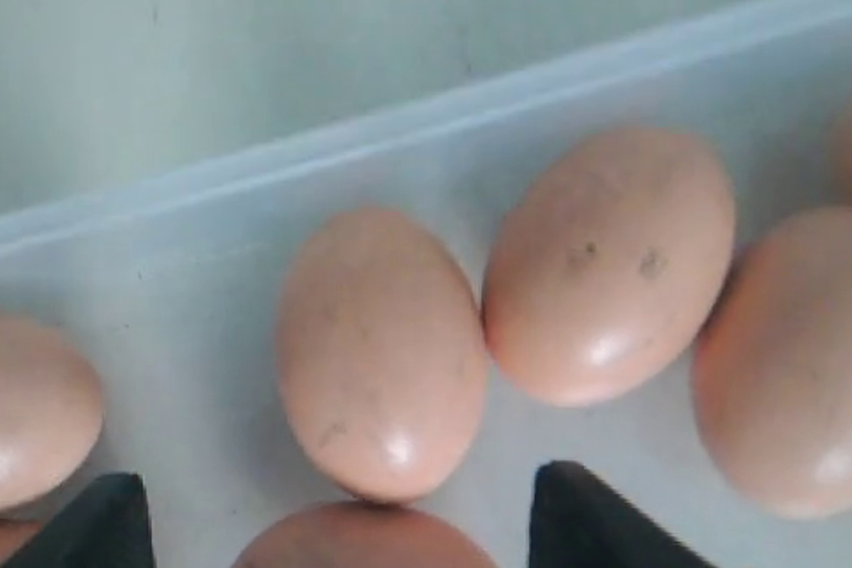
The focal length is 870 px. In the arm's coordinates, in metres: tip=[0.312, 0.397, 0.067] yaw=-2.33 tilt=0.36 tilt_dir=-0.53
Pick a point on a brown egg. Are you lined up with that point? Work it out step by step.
Brown egg: pixel (609, 258)
Where the gripper would land: (350, 471)
Offset right in the image ≈ 0.047 m
Offset up in the image ≈ 0.041 m
Image right, in the arm's axes = (cos(yaw), sin(yaw)) = (cos(-2.33), sin(-2.33)) = (-0.688, -0.725)
Image up, in the arm's axes = (-sin(yaw), cos(yaw)) = (0.725, -0.688)
Move = offset right · image right + offset up · image up = 0.047 · (-0.688, -0.725) + 0.041 · (0.725, -0.688) = (-0.003, -0.062) m
Goal = tip + move = (0.312, 0.397) + (-0.003, -0.062) = (0.309, 0.335) m
Length of the move = √((-0.003)² + (-0.062)²) = 0.062 m
Lined up (within 0.02 m)? 0.062 ≥ 0.02, so no
